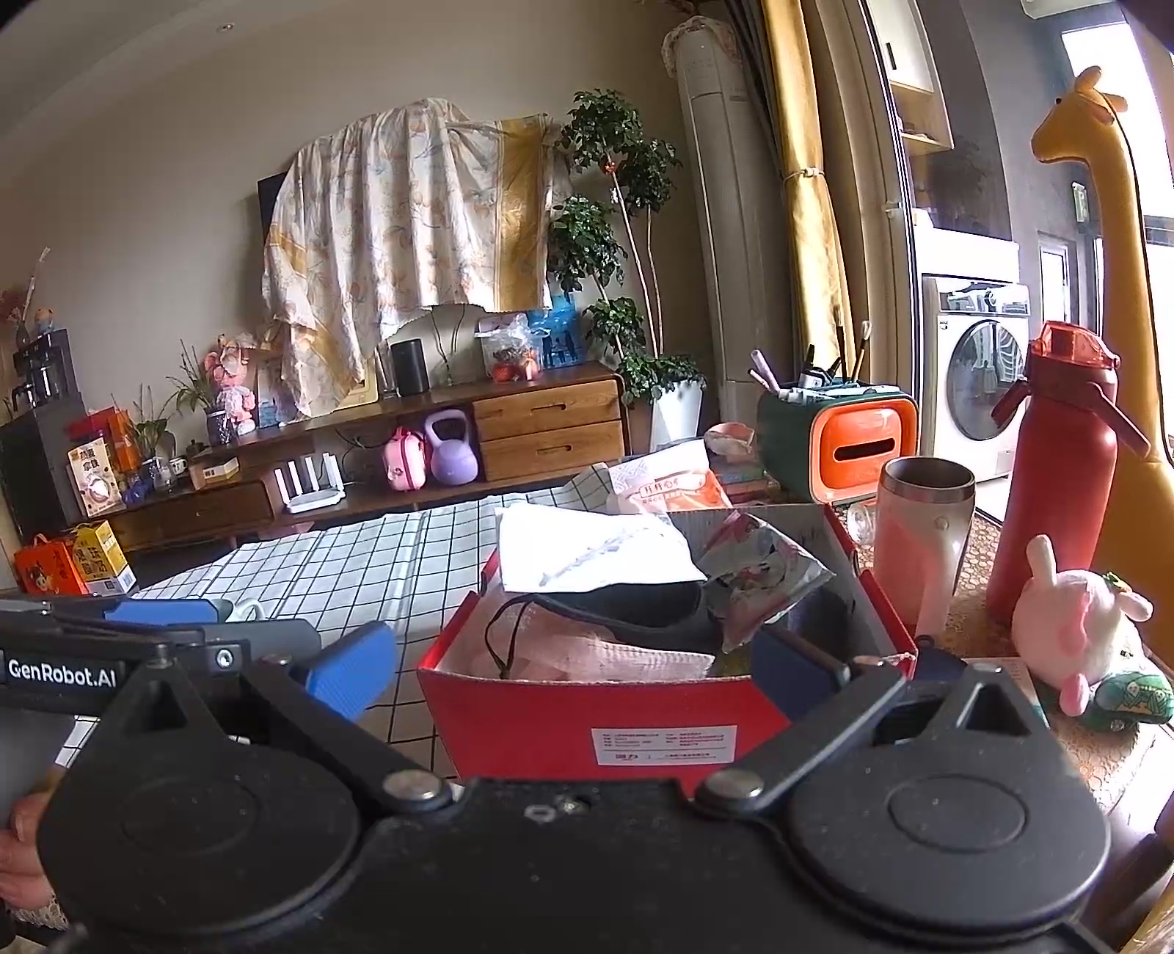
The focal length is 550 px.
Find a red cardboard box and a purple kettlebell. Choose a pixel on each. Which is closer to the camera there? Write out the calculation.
Red cardboard box: pixel (499, 726), depth ≈ 28.8 cm
Purple kettlebell: pixel (454, 461), depth ≈ 184.6 cm
Depths: 28.8 < 184.6
Closer to the camera: red cardboard box
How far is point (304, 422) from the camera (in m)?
1.893
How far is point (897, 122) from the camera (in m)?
1.171
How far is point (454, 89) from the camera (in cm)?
162.0
